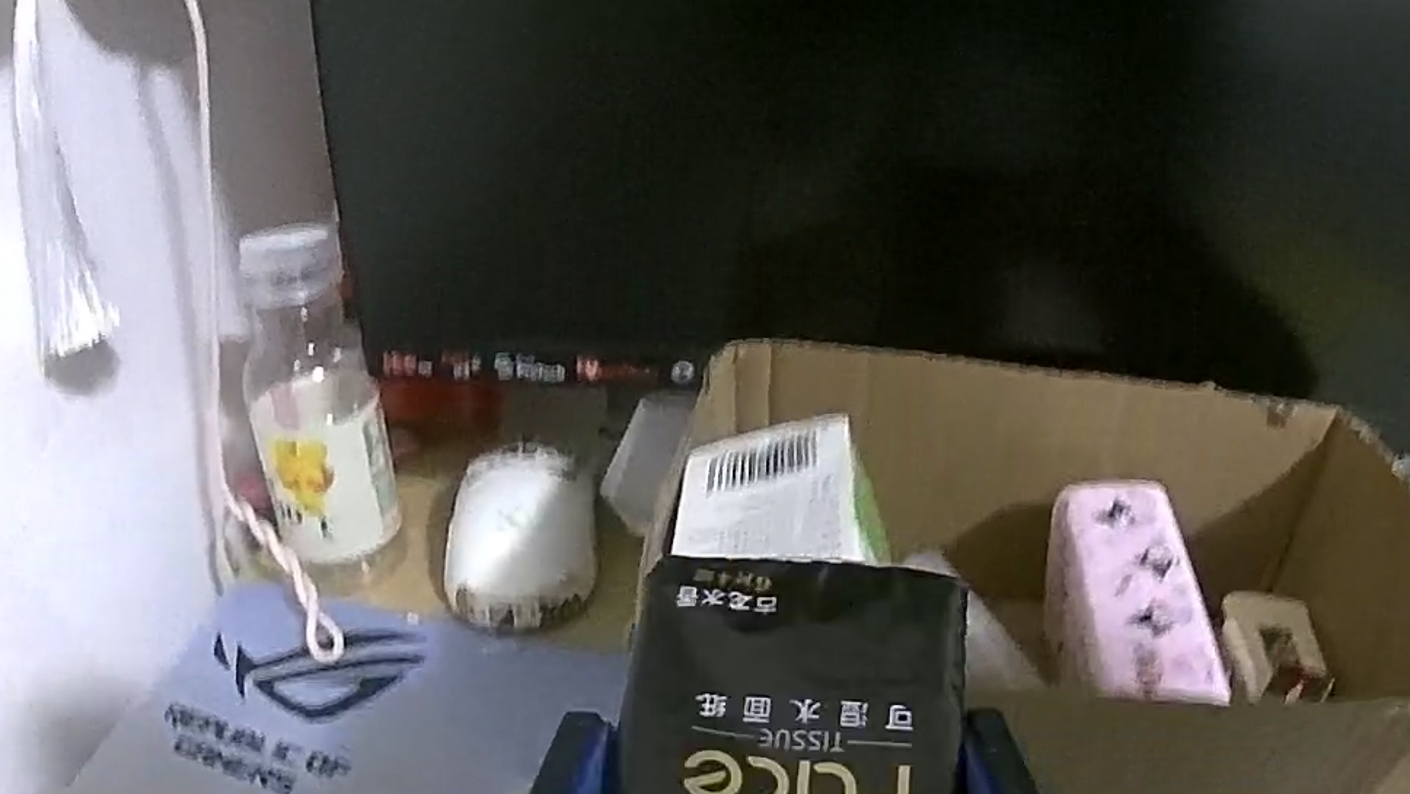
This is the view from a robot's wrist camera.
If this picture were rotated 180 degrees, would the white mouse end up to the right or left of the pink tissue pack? Right.
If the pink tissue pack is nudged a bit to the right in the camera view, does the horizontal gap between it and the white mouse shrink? No.
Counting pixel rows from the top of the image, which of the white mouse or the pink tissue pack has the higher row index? The pink tissue pack.
